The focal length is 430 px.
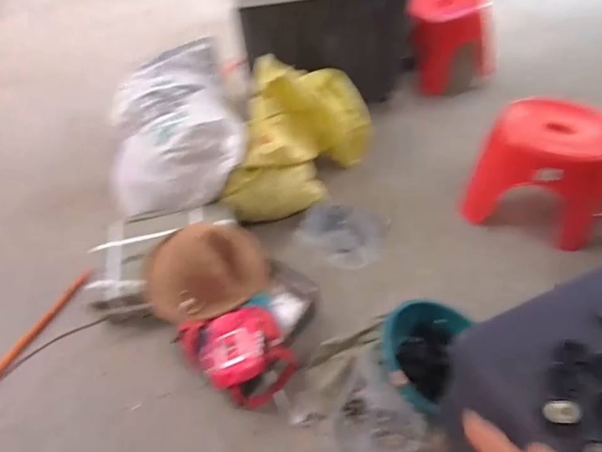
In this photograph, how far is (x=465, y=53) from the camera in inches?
63.24

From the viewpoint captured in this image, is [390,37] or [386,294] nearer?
[386,294]

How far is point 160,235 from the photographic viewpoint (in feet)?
3.610

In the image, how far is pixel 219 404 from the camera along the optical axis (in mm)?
964

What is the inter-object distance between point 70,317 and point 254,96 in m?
0.789

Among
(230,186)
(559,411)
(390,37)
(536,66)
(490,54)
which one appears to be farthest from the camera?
(536,66)

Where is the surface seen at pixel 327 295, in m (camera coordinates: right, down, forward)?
(0.070, 0.185, 1.153)

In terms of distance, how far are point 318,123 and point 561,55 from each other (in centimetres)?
130.1

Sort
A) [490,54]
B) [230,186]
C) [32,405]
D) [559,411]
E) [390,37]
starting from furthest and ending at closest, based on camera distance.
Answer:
1. [490,54]
2. [390,37]
3. [230,186]
4. [32,405]
5. [559,411]

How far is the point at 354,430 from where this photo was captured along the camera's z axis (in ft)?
2.702

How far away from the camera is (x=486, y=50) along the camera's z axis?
63.68 inches

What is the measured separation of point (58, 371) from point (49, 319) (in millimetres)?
164

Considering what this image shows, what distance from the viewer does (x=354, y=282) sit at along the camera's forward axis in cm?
114.1

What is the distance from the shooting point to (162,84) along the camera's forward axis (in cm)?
136.3

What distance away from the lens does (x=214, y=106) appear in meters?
1.147

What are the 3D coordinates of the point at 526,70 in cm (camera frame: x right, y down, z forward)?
(97.8, -67.5, 191.0)

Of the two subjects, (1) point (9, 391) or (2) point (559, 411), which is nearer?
(2) point (559, 411)

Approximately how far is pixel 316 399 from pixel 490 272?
53.4 cm

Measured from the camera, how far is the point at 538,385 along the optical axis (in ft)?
1.493

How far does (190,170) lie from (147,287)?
0.314m

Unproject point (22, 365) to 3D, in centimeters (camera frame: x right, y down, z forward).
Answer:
(-65.5, 32.7, 99.6)

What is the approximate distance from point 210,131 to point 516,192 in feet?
2.587

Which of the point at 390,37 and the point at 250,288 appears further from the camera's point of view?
the point at 390,37
